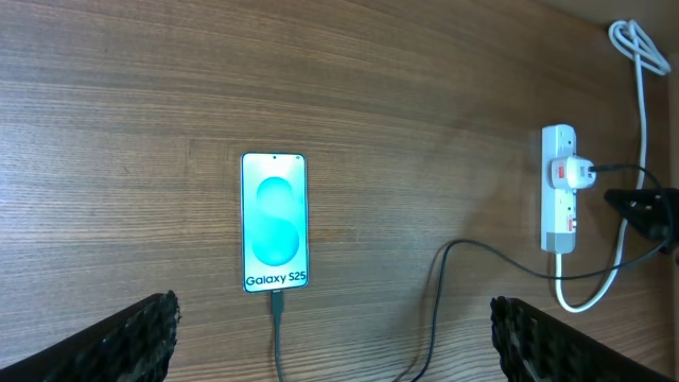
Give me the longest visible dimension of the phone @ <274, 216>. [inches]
5.6 inches
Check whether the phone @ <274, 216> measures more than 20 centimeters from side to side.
No
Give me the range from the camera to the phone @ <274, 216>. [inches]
14.5 inches
